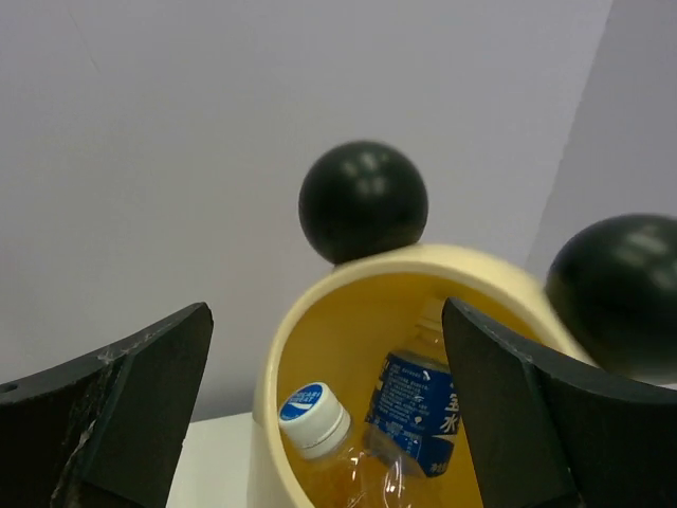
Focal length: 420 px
Suppose a caption reads 'the white cap located at [313, 411] appears on the right side of the blue-label bottle located at [423, 409]'. Is the caption in error? -> yes
A person stands across from the camera looking straight at it. To that person, is the blue-label bottle located at [423, 409] on the left or right side of the white cap located at [313, 411]? -> left
